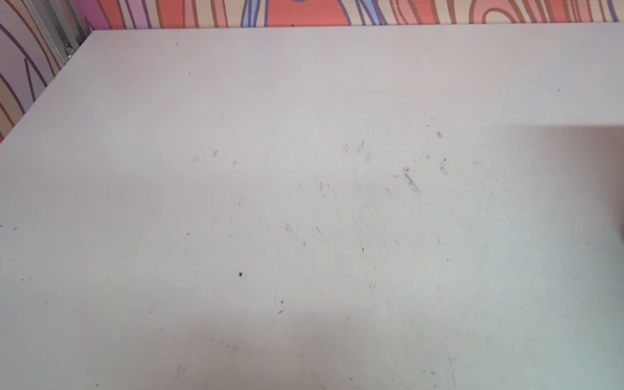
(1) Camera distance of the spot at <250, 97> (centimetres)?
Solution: Approximately 30.7 centimetres.
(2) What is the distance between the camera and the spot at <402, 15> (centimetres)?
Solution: Approximately 41.0 centimetres.
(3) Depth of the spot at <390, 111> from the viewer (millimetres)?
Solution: Approximately 291 millimetres.
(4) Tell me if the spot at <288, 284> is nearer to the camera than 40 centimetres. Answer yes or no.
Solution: Yes.
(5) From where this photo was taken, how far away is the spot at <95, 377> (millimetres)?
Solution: Approximately 165 millimetres.
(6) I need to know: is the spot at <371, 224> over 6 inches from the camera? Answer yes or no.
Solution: Yes.
